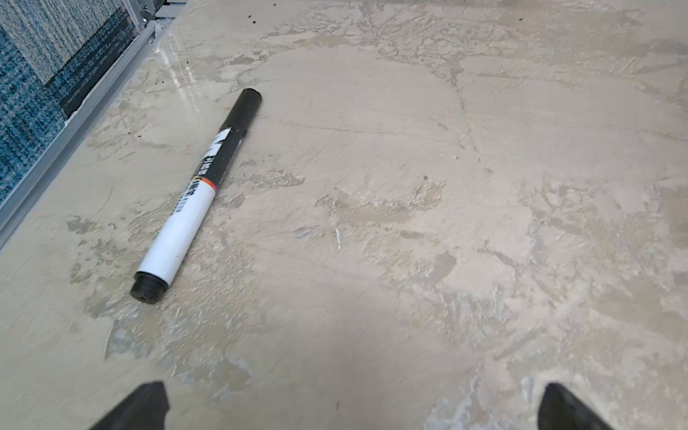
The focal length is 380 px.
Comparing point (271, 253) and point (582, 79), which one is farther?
point (582, 79)

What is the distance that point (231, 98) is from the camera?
0.917 feet

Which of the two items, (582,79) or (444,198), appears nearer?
(444,198)

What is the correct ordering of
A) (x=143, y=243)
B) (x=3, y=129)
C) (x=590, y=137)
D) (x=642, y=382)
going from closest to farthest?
(x=642, y=382)
(x=143, y=243)
(x=590, y=137)
(x=3, y=129)

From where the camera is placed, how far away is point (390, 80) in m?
0.280

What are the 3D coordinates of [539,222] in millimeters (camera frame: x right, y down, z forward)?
(104, 3, 204)

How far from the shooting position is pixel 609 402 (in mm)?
157

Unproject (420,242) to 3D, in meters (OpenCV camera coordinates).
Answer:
(0.040, 0.013, 0.202)

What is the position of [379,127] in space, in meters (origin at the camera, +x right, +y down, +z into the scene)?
(0.023, -0.056, 0.252)

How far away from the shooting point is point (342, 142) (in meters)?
0.246

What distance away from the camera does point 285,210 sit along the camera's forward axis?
218 mm

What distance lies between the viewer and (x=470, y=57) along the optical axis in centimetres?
29.2

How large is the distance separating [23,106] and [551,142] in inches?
15.69

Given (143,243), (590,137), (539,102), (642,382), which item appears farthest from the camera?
(539,102)

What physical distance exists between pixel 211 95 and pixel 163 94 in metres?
0.038

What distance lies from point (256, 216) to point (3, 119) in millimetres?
237

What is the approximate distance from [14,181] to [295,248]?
0.261 metres

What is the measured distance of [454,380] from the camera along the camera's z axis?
0.165 m

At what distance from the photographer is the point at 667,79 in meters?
0.264

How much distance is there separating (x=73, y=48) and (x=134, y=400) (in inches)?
14.87

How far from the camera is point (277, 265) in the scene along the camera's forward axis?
20.0 centimetres

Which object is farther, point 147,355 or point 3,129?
point 3,129

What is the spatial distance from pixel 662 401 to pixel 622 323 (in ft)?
0.096
